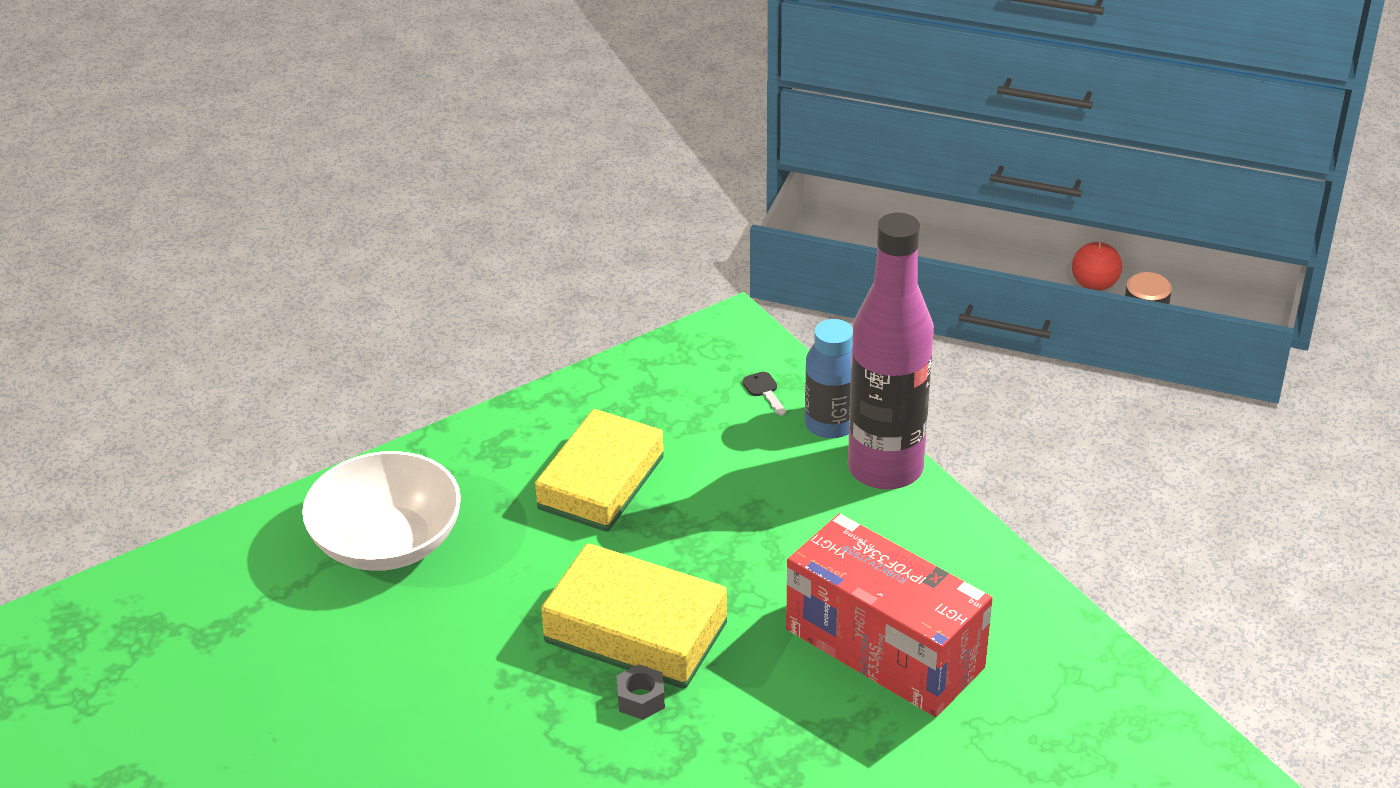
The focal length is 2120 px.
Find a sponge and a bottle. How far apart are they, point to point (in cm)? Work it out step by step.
Sponge: at (599, 470), depth ≈ 162.7 cm
Bottle: at (829, 379), depth ≈ 165.6 cm
Difference in the image plane ≈ 19.1 cm
Depth difference = 165.6 - 162.7 = 2.9 cm
Straight-line distance = √(difference in the image plane² + depth difference²) = √(19.1² + 2.9²) = 19.3 cm
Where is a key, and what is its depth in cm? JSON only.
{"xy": [764, 388], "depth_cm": 173.9}
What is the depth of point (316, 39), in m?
3.98
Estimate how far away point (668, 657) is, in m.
1.48
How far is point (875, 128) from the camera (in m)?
3.24
